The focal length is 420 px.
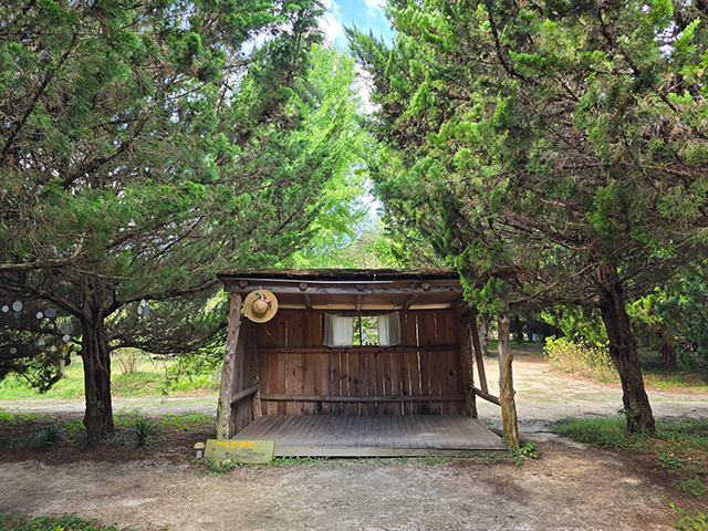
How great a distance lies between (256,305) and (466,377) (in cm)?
428

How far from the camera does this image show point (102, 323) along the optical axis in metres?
6.57

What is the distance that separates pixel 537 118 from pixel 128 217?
11.6ft

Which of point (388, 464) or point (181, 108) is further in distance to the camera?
point (388, 464)

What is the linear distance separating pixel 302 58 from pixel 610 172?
218 inches

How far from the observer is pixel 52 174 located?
396 cm

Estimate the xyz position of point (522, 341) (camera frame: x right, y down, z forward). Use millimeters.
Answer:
(11125, 4997, 27750)

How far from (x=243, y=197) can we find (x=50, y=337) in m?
4.72

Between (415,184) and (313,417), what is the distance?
4.79 meters

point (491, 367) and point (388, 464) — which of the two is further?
point (491, 367)

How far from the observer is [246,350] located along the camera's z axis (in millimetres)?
7309

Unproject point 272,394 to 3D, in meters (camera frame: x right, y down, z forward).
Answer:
(-1.57, 2.49, 8.14)

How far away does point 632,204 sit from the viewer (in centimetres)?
323

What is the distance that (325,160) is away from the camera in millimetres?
7449

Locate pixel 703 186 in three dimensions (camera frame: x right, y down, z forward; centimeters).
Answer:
(236, -53, 285)

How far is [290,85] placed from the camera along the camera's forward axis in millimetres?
7438

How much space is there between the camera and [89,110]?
338cm

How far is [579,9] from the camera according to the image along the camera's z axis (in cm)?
308

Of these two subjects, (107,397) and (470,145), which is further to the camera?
(107,397)

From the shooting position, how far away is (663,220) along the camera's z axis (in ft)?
11.2

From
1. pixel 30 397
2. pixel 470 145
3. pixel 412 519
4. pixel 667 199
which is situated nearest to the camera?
pixel 667 199

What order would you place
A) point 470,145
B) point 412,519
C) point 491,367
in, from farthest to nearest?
point 491,367 > point 470,145 > point 412,519

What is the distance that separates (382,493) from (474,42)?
4937 millimetres
